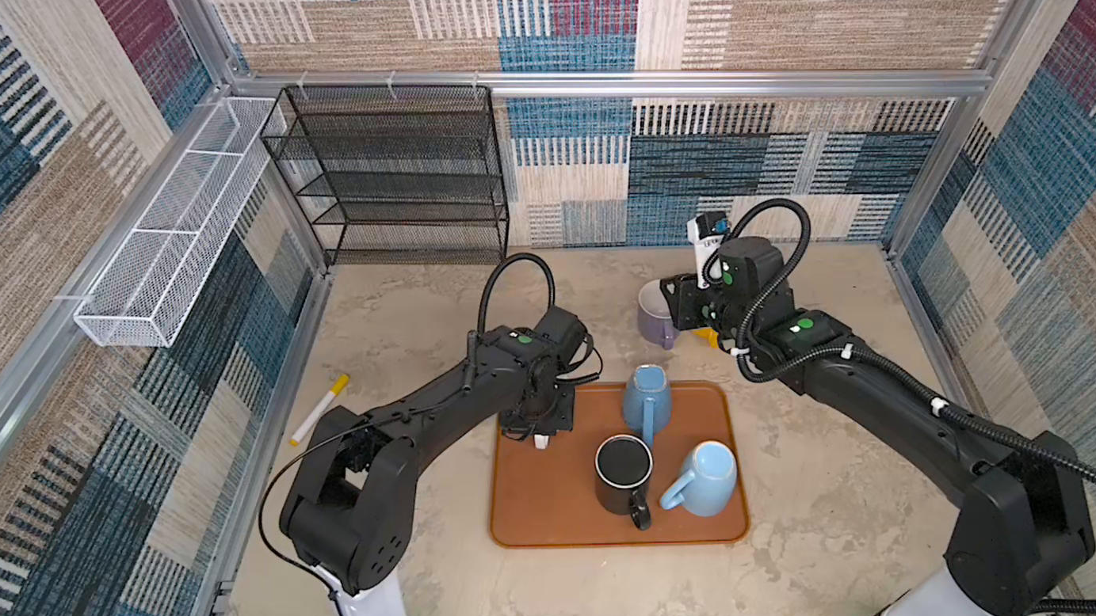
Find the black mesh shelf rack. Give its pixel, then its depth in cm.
(328, 143), 106.7 cm
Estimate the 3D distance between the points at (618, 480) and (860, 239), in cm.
80.0
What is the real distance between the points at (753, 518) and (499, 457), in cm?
39.3
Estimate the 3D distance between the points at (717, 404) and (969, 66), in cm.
68.4
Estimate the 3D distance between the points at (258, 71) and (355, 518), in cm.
79.1
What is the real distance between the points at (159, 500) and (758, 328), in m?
0.806
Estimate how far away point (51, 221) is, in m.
0.647
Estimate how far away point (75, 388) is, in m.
0.675
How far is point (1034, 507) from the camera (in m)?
0.489
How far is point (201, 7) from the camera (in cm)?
85.6
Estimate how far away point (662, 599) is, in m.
0.816
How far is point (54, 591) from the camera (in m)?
0.641
